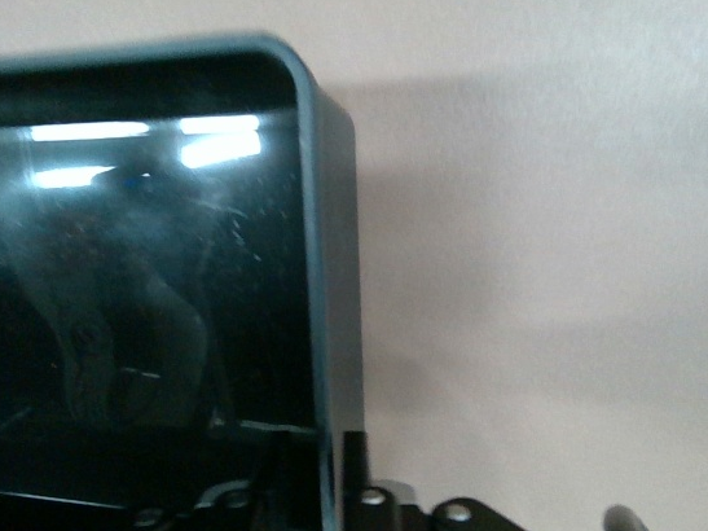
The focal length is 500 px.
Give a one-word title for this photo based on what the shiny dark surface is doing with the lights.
Reflection
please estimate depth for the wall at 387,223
The z-distance from the camera to the wall at 387,223 is 23 centimeters.
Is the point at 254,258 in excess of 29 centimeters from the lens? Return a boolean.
false
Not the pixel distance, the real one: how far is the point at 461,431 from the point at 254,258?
The point at 461,431 and the point at 254,258 sit about 13 centimeters from each other.
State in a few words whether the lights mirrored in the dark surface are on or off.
They are on
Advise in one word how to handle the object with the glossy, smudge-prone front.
Carefully
